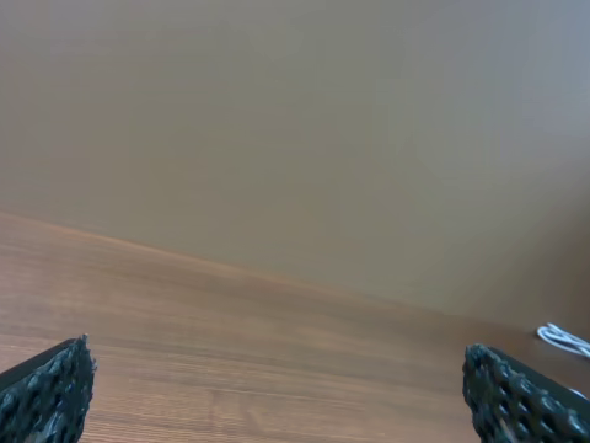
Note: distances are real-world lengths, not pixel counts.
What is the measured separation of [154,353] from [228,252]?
26.3 centimetres

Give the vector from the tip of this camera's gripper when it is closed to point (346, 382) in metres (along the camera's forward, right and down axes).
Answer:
(0.384, 0.064, 0.159)

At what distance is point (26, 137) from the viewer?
53.0 cm

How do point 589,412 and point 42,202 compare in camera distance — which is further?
point 42,202

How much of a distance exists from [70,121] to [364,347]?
516 millimetres

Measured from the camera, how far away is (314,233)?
26.49 inches

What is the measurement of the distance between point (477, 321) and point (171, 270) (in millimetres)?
625

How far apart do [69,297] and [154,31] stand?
1.145 feet

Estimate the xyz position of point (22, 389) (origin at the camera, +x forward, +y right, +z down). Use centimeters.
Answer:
(6.9, -4.9, 3.0)

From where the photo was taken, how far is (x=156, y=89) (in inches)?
21.33

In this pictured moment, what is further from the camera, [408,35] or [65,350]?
[408,35]

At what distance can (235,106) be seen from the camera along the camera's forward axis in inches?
22.52

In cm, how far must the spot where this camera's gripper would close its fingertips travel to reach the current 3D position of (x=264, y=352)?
40.2

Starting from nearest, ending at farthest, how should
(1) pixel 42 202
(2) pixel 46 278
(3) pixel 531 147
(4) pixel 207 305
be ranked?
(2) pixel 46 278
(4) pixel 207 305
(1) pixel 42 202
(3) pixel 531 147

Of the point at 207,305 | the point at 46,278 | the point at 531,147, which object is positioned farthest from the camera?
the point at 531,147

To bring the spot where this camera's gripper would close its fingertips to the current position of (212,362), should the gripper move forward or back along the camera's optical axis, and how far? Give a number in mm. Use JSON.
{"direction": "forward", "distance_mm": 332}

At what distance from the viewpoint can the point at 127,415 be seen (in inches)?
12.94

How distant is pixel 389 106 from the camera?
24.34 inches

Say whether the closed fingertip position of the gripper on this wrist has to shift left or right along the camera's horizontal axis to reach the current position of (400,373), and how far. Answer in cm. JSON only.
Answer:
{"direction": "right", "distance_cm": 14.5}

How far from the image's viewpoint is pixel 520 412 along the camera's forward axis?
0.079m

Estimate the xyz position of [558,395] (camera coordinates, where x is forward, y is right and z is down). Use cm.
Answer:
(7.0, 4.6, 3.1)

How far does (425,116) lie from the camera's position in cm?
63.6

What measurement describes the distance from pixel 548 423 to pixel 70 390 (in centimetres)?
9.5

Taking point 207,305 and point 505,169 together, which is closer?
point 207,305

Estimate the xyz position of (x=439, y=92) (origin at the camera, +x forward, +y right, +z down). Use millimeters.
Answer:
(626, 226, -201)

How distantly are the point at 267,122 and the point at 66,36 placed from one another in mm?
280

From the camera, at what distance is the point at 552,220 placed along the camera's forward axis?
0.769 metres
